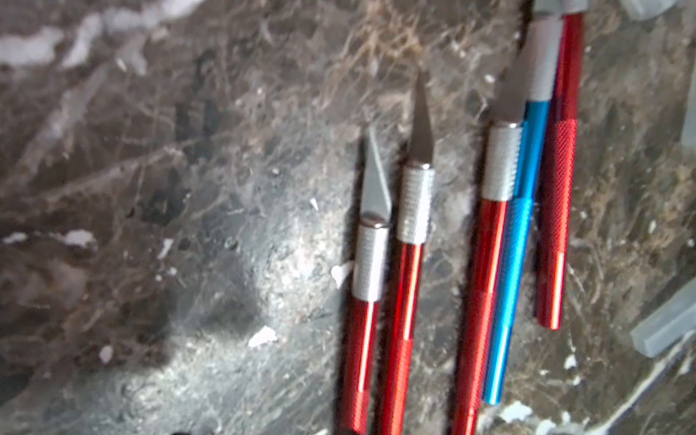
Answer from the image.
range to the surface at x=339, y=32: 10.6 cm
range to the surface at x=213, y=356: 11.2 cm
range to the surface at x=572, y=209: 16.4 cm
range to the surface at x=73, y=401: 9.6 cm
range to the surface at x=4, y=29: 7.2 cm
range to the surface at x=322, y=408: 13.4 cm
